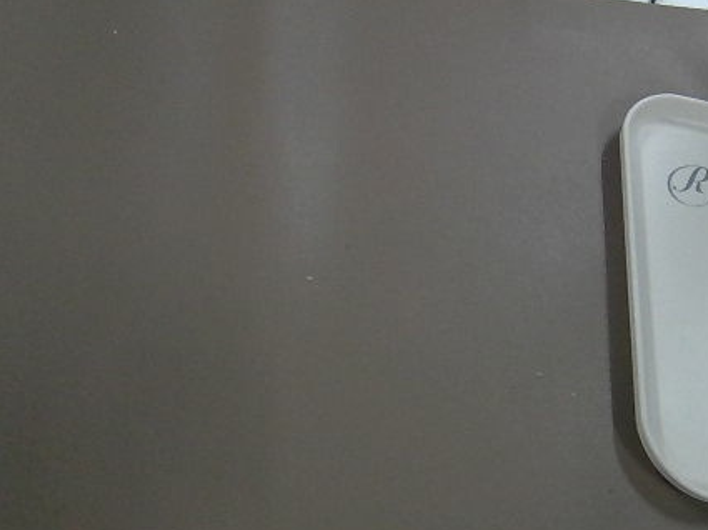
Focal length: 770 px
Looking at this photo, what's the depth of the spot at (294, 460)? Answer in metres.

Approximately 0.308 m.

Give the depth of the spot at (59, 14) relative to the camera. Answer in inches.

That's 15.9 in.

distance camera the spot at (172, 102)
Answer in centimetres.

It's roughly 38.7 cm from the lens.

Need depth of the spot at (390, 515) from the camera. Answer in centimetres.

Somewhere near 30.1 cm.

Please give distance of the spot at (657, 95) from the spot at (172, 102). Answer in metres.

roughly 0.257 m

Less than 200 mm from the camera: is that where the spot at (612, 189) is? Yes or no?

no

